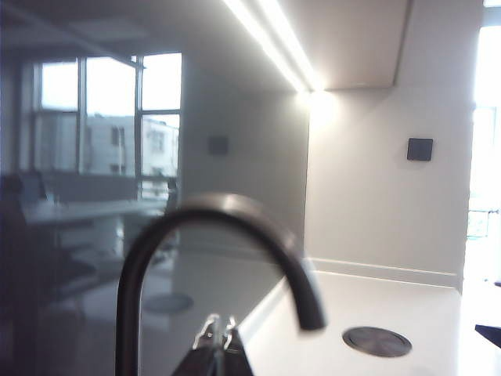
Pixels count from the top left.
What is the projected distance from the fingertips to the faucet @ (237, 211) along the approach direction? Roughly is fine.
approximately 17 centimeters
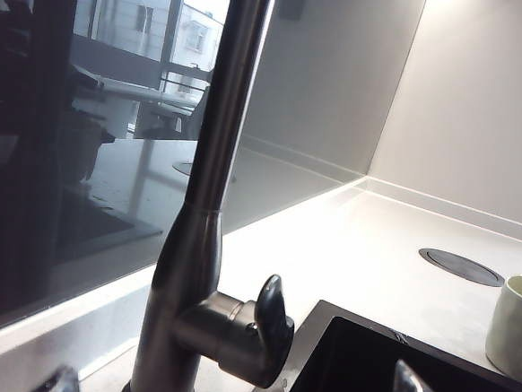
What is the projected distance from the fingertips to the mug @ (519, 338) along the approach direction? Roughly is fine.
approximately 25 centimeters
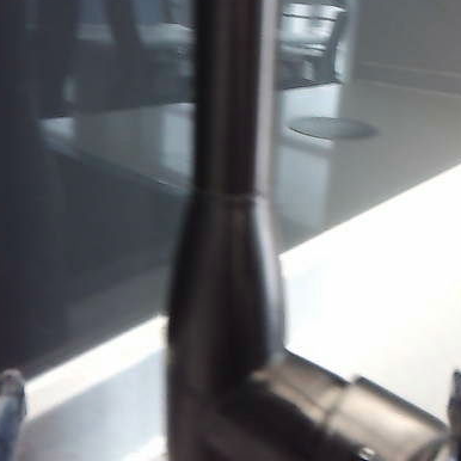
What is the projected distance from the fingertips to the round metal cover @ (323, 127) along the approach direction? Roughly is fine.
approximately 27 centimeters
